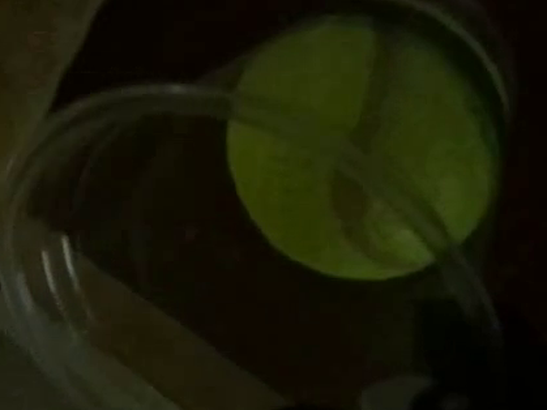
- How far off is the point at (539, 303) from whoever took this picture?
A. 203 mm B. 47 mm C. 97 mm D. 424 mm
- D.
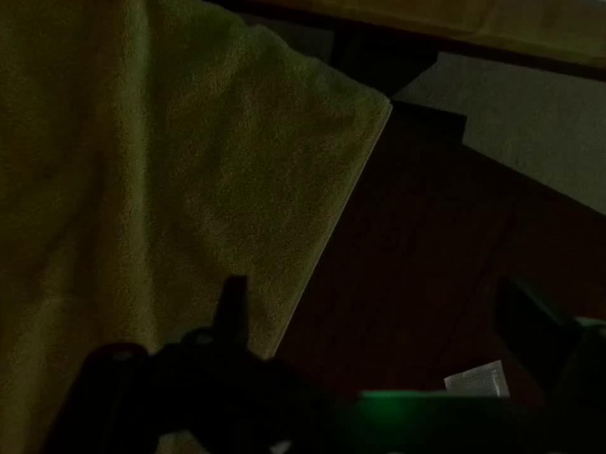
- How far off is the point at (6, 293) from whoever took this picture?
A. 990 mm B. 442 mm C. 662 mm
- B.
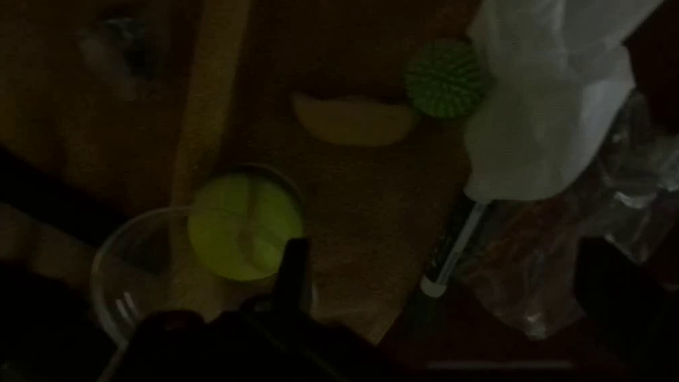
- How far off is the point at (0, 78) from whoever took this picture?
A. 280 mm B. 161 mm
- A.
